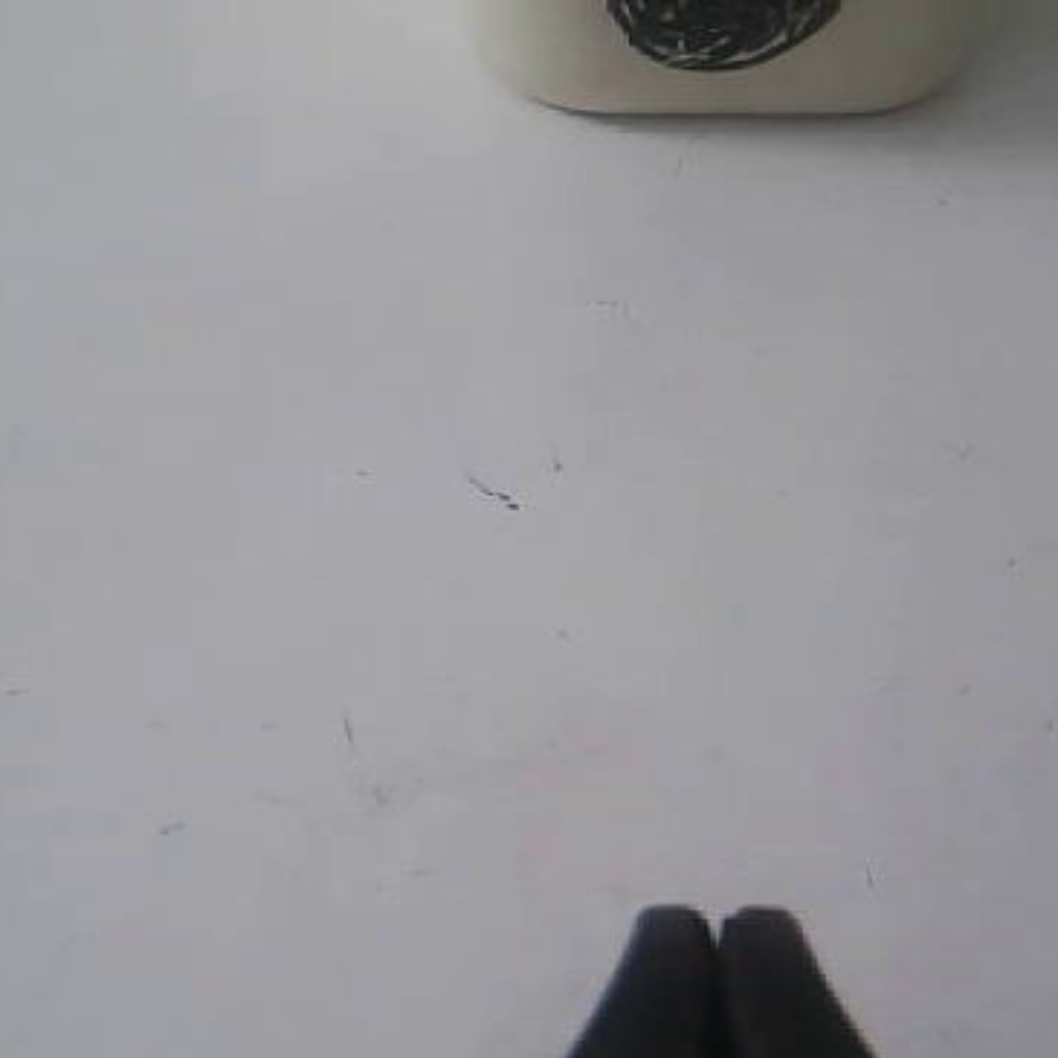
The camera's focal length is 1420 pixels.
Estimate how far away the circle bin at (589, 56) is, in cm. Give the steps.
Physical span ≈ 14.2 cm
Opposite edges: (485, 56), (960, 56)
Apparent span = 960 - 485 = 475 px
Distance = focal length · physical span / apparent span = 1420 · 14.2 / 475 = 42.5 cm
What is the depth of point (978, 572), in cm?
30.7
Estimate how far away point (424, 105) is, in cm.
42.6
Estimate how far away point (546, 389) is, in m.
0.339
